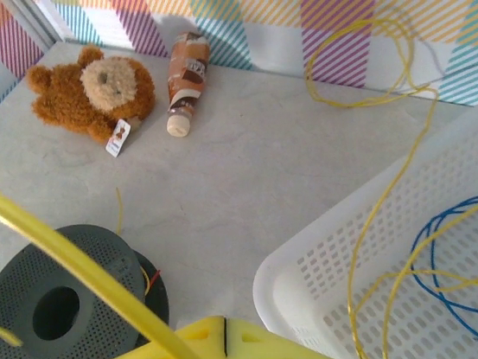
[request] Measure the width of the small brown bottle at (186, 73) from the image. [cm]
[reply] Roughly 5.4 centimeters
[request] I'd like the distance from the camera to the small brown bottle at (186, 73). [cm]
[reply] Roughly 49.7 centimeters
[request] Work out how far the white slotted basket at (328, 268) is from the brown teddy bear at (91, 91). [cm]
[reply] Roughly 40.6 centimeters
